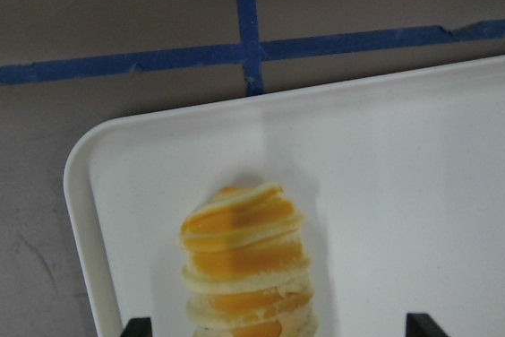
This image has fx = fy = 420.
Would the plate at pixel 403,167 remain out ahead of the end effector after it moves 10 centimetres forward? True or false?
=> false
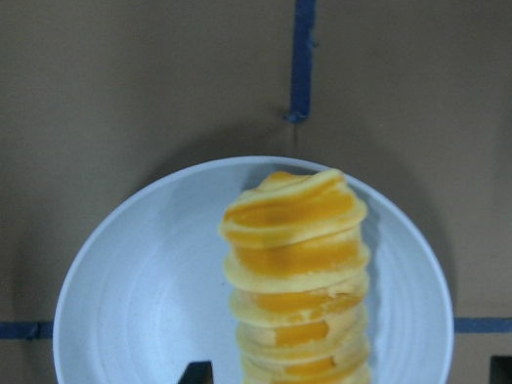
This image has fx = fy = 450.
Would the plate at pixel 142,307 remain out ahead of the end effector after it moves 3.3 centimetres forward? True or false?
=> true
